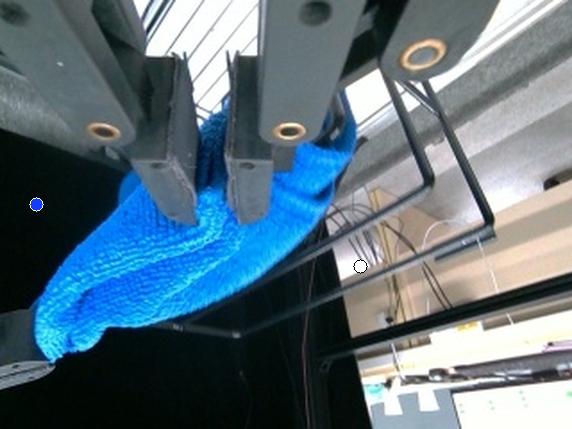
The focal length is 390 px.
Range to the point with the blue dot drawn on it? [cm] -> 104.5
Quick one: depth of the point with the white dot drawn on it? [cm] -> 172.3
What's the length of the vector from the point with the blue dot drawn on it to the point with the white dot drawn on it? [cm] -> 125.7
